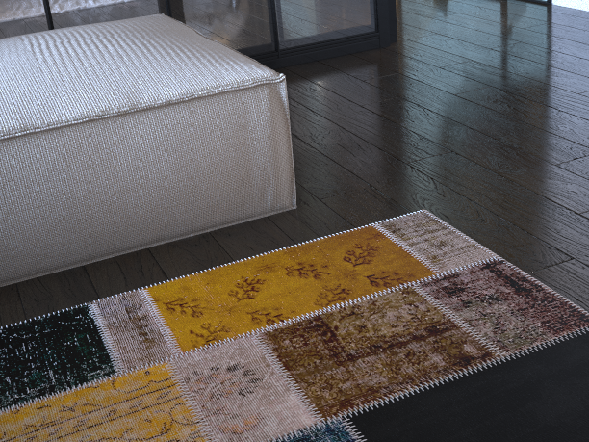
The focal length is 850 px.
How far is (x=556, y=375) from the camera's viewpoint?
140cm

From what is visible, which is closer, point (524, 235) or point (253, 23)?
point (524, 235)

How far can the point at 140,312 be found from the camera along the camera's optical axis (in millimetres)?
1701

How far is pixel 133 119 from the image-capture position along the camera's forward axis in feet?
6.09

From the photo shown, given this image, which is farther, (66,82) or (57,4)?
(57,4)

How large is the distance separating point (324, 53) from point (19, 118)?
1.84 metres

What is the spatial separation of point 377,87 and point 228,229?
1184 millimetres

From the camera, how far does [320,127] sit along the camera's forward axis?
267 centimetres

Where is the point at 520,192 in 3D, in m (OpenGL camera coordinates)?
(0.55, 0.07, -2.08)

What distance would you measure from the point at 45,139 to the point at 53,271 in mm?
310

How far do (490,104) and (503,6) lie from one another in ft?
5.06

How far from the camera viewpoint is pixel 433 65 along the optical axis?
3215 mm

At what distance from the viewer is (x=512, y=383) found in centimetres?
138

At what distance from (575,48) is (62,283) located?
2238 millimetres

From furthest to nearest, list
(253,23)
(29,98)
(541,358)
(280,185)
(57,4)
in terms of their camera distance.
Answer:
(253,23)
(57,4)
(280,185)
(29,98)
(541,358)

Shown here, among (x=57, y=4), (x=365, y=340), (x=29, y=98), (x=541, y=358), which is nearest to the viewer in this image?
(x=541, y=358)

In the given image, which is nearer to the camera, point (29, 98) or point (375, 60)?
point (29, 98)

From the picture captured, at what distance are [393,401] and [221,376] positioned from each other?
30 cm

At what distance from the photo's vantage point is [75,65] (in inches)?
79.6

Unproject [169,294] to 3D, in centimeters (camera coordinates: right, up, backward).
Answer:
(-26, -15, -176)

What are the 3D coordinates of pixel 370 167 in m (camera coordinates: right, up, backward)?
(0.21, 0.15, -2.32)

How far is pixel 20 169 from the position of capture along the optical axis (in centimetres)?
178

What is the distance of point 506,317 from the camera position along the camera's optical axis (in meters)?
1.56
